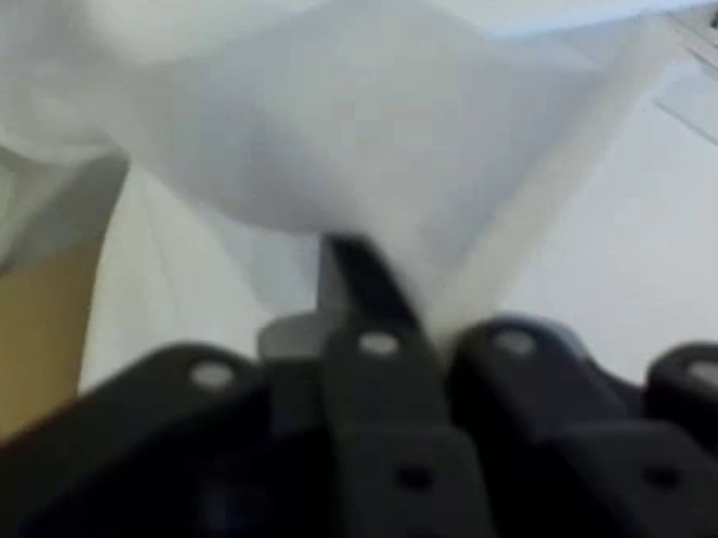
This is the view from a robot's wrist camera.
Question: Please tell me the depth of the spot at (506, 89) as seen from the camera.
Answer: 0.17 m or so.

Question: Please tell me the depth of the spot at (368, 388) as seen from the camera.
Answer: 0.12 m or so.

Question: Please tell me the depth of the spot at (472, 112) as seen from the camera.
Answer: 0.17 m or so.

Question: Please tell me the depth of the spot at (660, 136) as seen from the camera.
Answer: 0.42 m or so.

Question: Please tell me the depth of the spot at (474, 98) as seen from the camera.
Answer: 0.17 m or so.

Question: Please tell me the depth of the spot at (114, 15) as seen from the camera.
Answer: 0.17 m or so.

